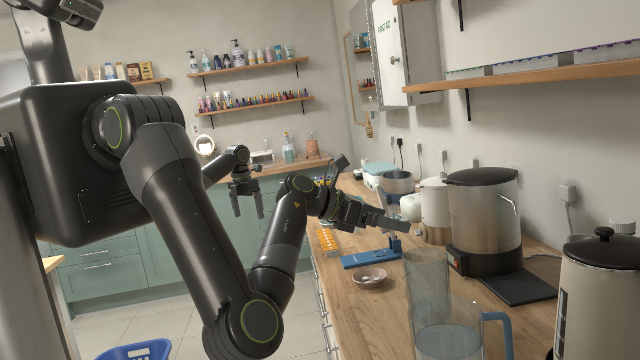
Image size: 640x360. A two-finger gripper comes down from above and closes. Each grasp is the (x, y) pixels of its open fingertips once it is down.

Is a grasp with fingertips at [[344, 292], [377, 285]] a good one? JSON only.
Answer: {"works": false, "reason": "slips"}

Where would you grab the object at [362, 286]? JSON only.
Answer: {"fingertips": [[356, 290], [388, 283]]}

